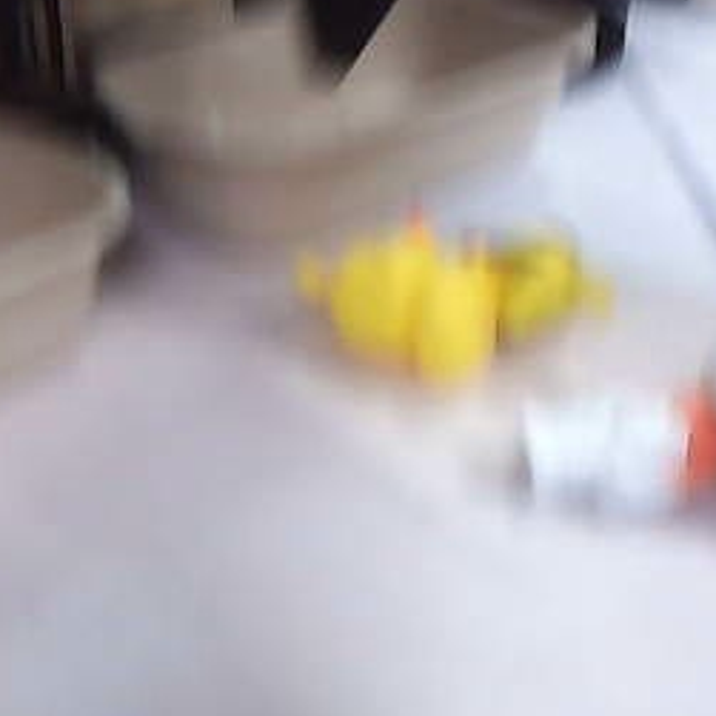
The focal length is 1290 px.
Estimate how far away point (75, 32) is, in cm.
44.9
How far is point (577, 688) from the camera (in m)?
0.281
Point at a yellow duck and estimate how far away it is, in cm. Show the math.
Position in the image: (426, 309)
Endpoints: (336, 335), (578, 257)
Span in the image = sqrt((578 - 336)**2 + (335 - 257)**2) = 254 px
Real span ~ 7.4 cm
Distance from the camera = focal length * real span / span in the image = 1290 * 7.4 / 254 = 37.6 cm
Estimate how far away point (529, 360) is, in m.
0.388
